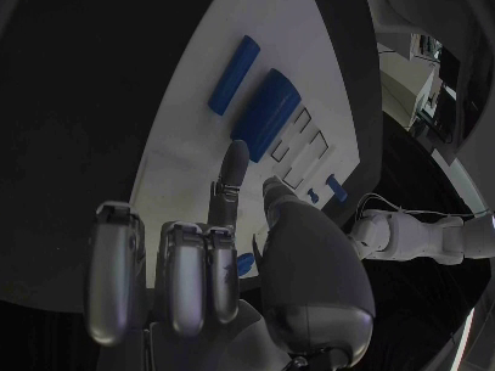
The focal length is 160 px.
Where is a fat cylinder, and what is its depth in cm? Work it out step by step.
Location: (266, 117)
Endpoints: (247, 104), (281, 127)
Span in the image = √((281 − 247)² + (127 − 104)²) = 41 px
Physical span ≈ 3.1 cm
Depth = focal length × physical span ÷ span in the image = 160 × 3.1 ÷ 41 = 12.1 cm
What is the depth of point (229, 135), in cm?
14.7
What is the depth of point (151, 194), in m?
0.148
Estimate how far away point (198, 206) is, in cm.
18.4
